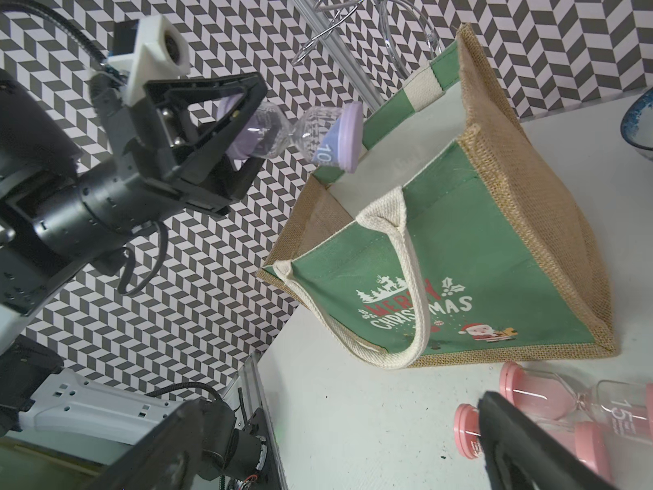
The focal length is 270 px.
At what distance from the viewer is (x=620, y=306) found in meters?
0.25

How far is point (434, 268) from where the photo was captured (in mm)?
219

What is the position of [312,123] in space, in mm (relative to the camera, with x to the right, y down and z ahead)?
(-11, -93, 228)

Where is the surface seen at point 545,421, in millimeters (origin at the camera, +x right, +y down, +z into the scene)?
(183, 139, 226)

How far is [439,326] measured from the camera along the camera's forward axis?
0.28 metres

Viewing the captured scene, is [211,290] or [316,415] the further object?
[211,290]

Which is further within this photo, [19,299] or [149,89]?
[19,299]

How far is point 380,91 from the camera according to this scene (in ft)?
2.42

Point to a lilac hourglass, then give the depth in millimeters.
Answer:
(318,132), 225 millimeters

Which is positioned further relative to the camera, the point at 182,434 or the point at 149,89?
the point at 149,89

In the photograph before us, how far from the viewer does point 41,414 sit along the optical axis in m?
0.34

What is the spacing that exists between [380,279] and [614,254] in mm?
255

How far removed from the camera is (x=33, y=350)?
36.4 cm

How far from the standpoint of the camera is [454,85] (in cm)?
28.0

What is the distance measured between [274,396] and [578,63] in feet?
2.44

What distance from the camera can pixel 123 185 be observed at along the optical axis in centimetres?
18.8

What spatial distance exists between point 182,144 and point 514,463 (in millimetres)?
224

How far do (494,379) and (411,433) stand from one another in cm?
11.1

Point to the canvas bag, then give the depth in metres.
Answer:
(462, 271), 0.216 metres
